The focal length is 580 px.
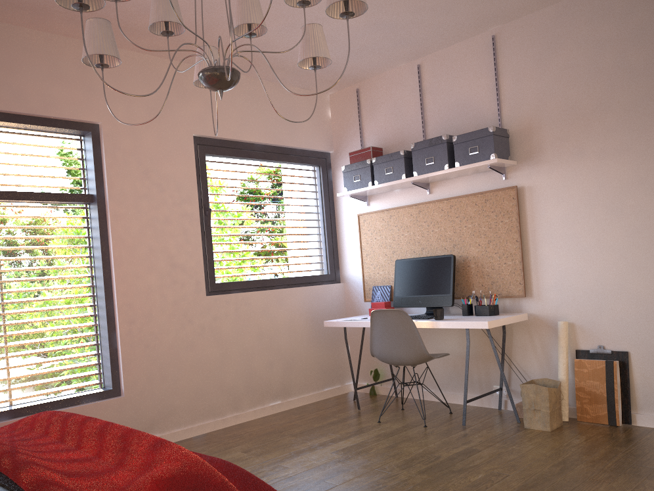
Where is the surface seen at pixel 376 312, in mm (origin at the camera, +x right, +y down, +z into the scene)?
(368, 497, 4292)

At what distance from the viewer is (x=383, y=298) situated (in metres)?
5.23

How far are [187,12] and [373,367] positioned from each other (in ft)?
11.1

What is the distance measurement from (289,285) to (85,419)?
9.95 ft

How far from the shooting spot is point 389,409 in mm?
4771

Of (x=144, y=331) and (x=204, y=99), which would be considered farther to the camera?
(x=204, y=99)

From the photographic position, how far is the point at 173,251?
4438 mm

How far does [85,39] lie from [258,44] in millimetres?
2111

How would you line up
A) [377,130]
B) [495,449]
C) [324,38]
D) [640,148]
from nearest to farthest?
[324,38] < [495,449] < [640,148] < [377,130]

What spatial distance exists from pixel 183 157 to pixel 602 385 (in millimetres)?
3459

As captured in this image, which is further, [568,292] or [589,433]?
[568,292]

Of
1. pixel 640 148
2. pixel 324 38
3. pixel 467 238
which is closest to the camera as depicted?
pixel 324 38

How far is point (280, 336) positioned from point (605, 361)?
101 inches

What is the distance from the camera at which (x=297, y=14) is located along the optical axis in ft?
13.1

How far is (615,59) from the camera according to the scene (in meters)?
3.89

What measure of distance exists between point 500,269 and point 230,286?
2163 mm

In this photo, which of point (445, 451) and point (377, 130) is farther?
point (377, 130)

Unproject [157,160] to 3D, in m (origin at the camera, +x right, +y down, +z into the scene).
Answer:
(-1.28, -0.64, 4.42)

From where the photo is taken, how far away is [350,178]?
5.21 meters

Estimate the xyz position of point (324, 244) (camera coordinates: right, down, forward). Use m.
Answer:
(-0.03, -0.01, 5.66)

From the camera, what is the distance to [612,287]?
390 cm

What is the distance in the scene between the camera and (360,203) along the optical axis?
552 centimetres

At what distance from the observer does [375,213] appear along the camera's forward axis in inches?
210
